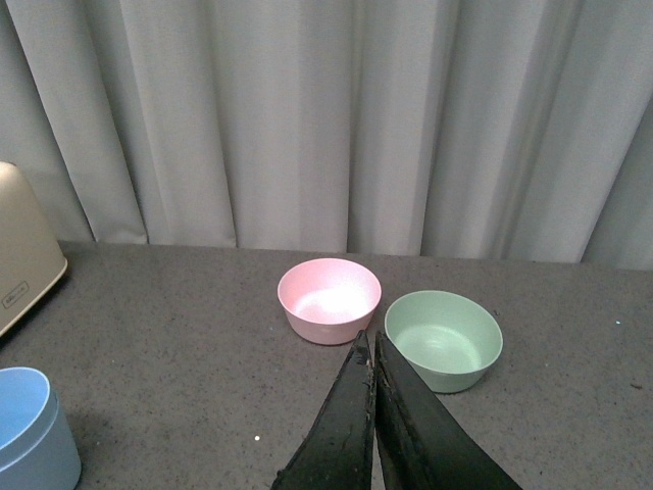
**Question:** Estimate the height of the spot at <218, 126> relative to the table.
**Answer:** 191 millimeters

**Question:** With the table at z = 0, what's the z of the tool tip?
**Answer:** 268 millimeters

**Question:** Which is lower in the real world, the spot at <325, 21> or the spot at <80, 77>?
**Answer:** the spot at <80, 77>

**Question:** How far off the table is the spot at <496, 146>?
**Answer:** 170 millimeters

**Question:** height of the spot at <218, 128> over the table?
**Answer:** 188 millimeters

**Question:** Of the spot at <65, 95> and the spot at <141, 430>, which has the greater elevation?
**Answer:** the spot at <65, 95>

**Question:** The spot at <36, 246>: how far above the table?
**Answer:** 73 millimeters

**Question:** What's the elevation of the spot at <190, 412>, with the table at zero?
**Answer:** 0 millimeters

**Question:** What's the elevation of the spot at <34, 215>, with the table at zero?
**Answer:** 108 millimeters

